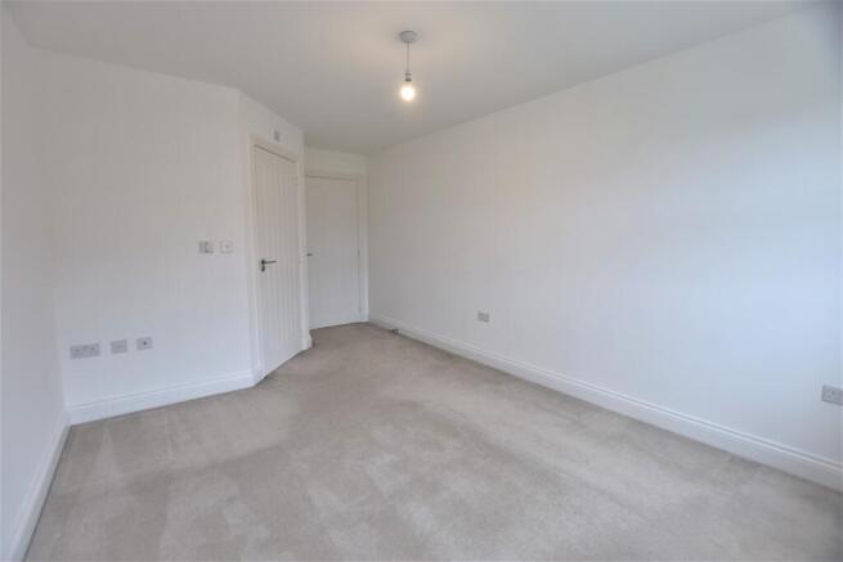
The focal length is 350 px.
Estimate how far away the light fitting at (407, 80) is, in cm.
198.4
